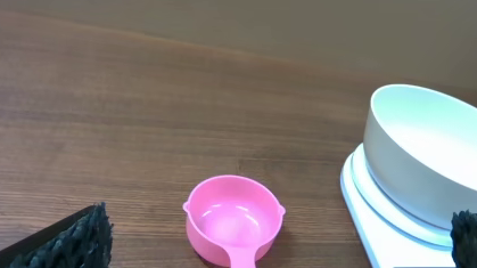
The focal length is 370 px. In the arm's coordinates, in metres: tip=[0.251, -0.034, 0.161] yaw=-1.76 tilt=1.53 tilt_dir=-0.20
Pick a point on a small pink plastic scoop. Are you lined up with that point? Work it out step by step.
Small pink plastic scoop: pixel (236, 211)
Going straight down, the gripper lands: below the picture
Gap right in the picture: about -0.004 m
Gap up in the picture: about 0.160 m
Picture right, in the arm's axes = (cos(yaw), sin(yaw)) = (cos(-1.76), sin(-1.76)) = (-0.188, -0.982)
Picture up, in the arm's axes = (-sin(yaw), cos(yaw)) = (0.982, -0.188)
Move = gap right * picture right + gap up * picture up = -0.004 * (-0.188, -0.982) + 0.160 * (0.982, -0.188) = (0.158, -0.026) m
Target = tip + move = (0.251, -0.034) + (0.158, -0.026) = (0.409, -0.060) m
Distance to move = sqrt(0.158^2 + (-0.026)^2) = 0.160 m
Lined up (within 0.02 m)? 0.160 >= 0.02, so no
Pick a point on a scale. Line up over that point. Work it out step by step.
Scale: pixel (408, 245)
Going straight down, the gripper lands: below the picture
Gap right in the picture: about 0.144 m
Gap up in the picture: about 0.147 m
Picture right, in the arm's axes = (cos(yaw), sin(yaw)) = (cos(-1.76), sin(-1.76)) = (-0.188, -0.982)
Picture up, in the arm's axes = (-sin(yaw), cos(yaw)) = (0.982, -0.188)
Move = gap right * picture right + gap up * picture up = 0.144 * (-0.188, -0.982) + 0.147 * (0.982, -0.188) = (0.117, -0.169) m
Target = tip + move = (0.251, -0.034) + (0.117, -0.169) = (0.368, -0.203) m
Distance to move = sqrt(0.117^2 + (-0.169)^2) = 0.206 m
Lined up before the move (within 0.02 m)? 0.206 >= 0.02, so no
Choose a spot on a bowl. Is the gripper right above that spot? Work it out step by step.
Bowl: pixel (453, 164)
Going straight down, the gripper lands: below the picture
Gap right in the picture: about 0.220 m
Gap up in the picture: about 0.253 m
Picture right, in the arm's axes = (cos(yaw), sin(yaw)) = (cos(-1.76), sin(-1.76)) = (-0.188, -0.982)
Picture up, in the arm's axes = (-sin(yaw), cos(yaw)) = (0.982, -0.188)
Move = gap right * picture right + gap up * picture up = 0.220 * (-0.188, -0.982) + 0.253 * (0.982, -0.188) = (0.207, -0.264) m
Target = tip + move = (0.251, -0.034) + (0.207, -0.264) = (0.458, -0.298) m
Distance to move = sqrt(0.207^2 + (-0.264)^2) = 0.335 m
Lined up (within 0.02 m)? 0.335 >= 0.02, so no
